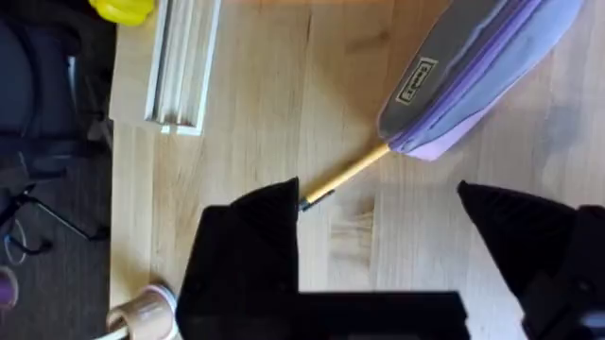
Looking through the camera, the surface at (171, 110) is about 17 inches away.
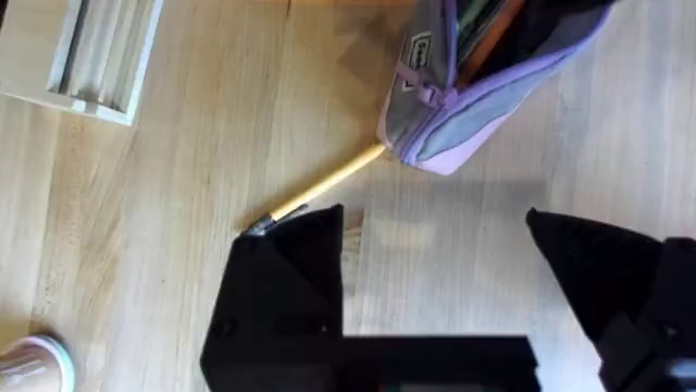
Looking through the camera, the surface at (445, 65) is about 9 inches away.
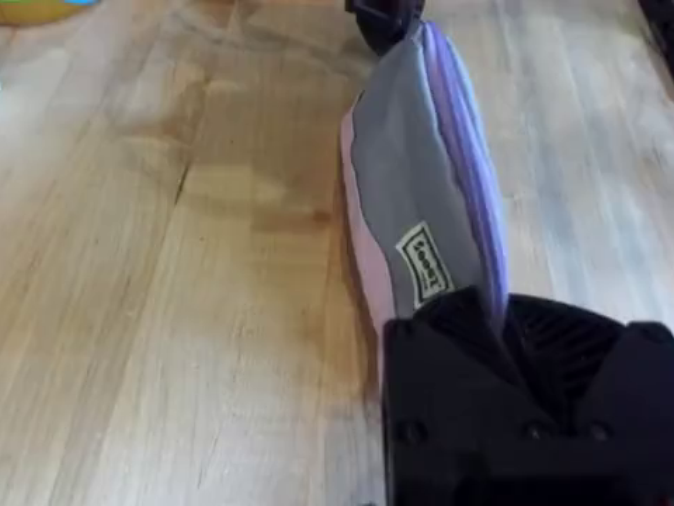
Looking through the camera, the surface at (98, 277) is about 11 inches away.
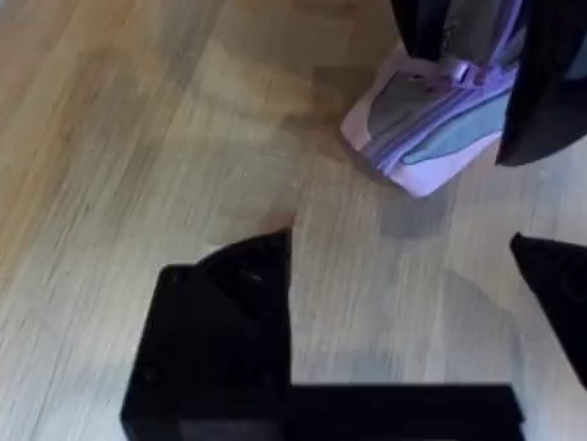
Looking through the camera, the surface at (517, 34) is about 8 inches away.
